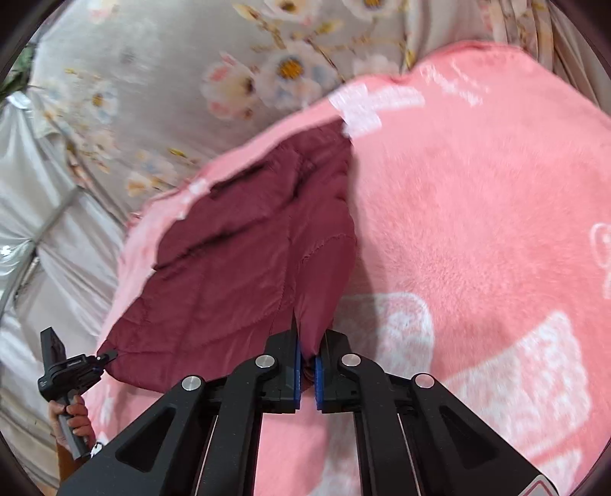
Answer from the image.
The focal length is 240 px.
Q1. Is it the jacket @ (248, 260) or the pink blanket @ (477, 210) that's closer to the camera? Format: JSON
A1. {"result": "pink blanket"}

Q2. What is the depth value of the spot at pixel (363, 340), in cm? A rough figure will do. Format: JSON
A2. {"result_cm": 17}

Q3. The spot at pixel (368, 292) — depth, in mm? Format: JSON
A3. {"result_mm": 192}

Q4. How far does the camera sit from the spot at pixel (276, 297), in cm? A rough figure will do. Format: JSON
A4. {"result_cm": 21}

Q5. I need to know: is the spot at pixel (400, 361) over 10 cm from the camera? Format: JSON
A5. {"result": true}

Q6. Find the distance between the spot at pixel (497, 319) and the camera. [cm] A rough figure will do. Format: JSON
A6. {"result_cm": 12}

